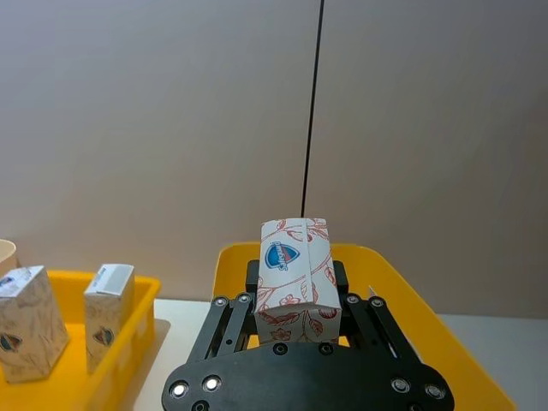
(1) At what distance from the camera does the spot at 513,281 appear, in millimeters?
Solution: Approx. 493 millimeters.
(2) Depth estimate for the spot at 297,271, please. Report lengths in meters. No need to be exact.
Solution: Approx. 0.15 meters.
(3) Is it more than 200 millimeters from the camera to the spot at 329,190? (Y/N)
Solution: Y.
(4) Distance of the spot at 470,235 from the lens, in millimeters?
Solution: Approx. 473 millimeters.
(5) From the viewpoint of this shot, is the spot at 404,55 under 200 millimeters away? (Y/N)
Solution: N.
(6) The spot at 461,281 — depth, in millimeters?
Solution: Approx. 495 millimeters.
